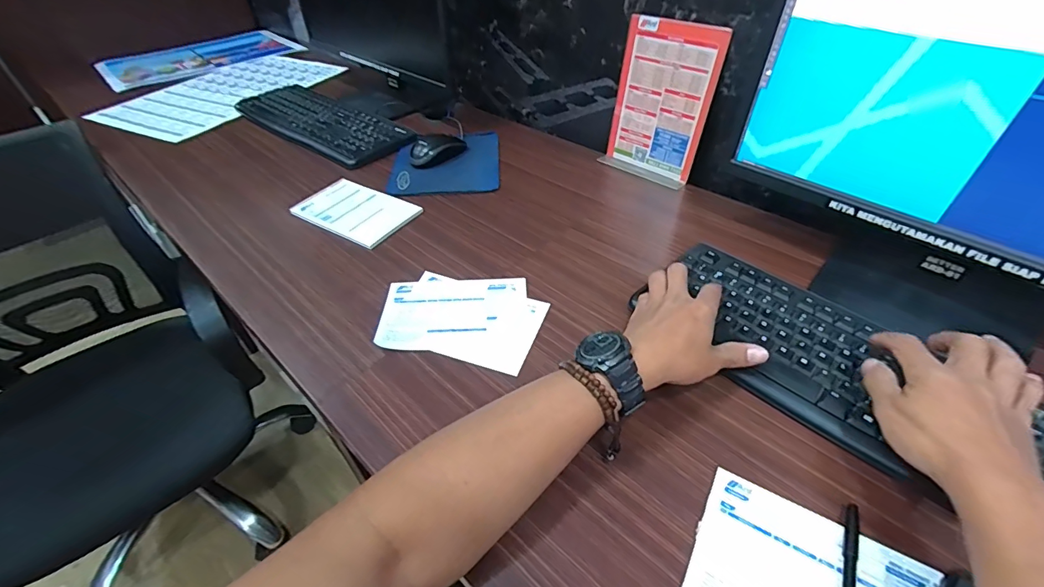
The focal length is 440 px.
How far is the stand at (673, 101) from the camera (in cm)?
67.1
